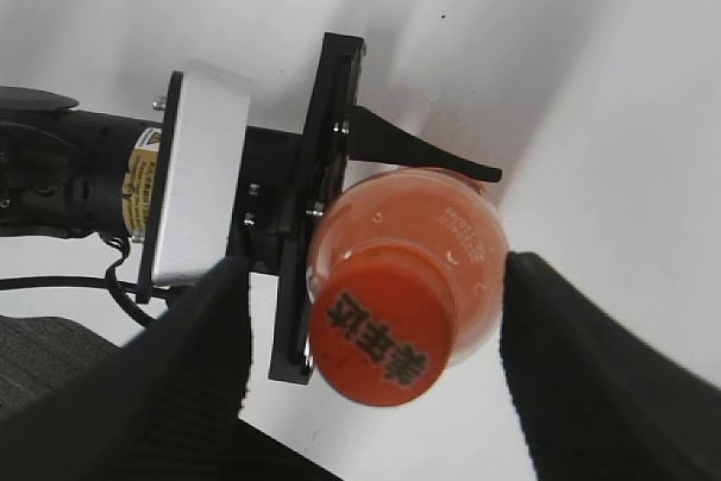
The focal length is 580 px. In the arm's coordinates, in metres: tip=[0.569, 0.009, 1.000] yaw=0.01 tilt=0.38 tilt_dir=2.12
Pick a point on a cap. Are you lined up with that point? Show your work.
Cap: at (383, 348)
Going straight down, the gripper lands at: (378, 299)
Offset right in the picture ≈ 0.003 m
Offset up in the picture ≈ -0.007 m
Picture right, in the arm's axes = (cos(yaw), sin(yaw)) = (cos(0.01), sin(0.01)) = (1.000, 0.010)
Picture up, in the arm's axes = (-sin(yaw), cos(yaw)) = (-0.010, 1.000)
Move = offset right · picture right + offset up · picture up = 0.003 · (1.000, 0.010) + (-0.007) · (-0.010, 1.000) = (0.003, -0.007) m
Goal = tip + move = (0.569, 0.009) + (0.003, -0.007) = (0.572, 0.002) m
Distance to move = √(0.003² + (-0.007)²) = 0.008 m
Lined up (within 0.02 m)? 0.008 < 0.02, so yes
